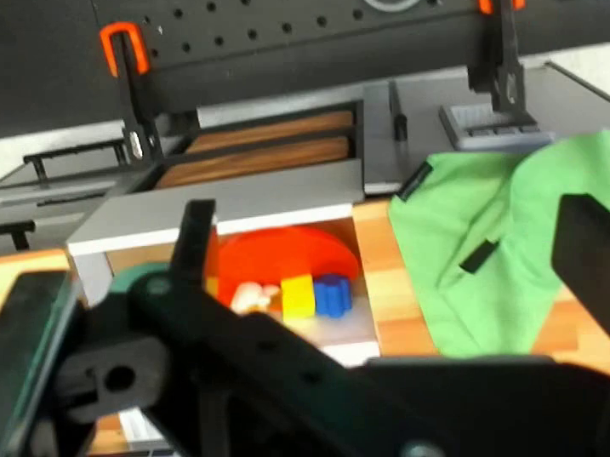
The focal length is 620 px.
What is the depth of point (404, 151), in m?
0.728
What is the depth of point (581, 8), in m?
0.418
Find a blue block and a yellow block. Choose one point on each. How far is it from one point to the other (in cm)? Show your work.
Blue block: at (330, 285), depth ≈ 74.3 cm
Yellow block: at (296, 288), depth ≈ 76.0 cm
Difference in the image plane ≈ 4.1 cm
Depth difference = 76.0 - 74.3 = 1.7 cm
Total distance = sqrt(difference in the image plane^2 + depth difference^2) = sqrt(4.1^2 + 1.7^2) = 4.4 cm
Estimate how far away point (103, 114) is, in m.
0.509
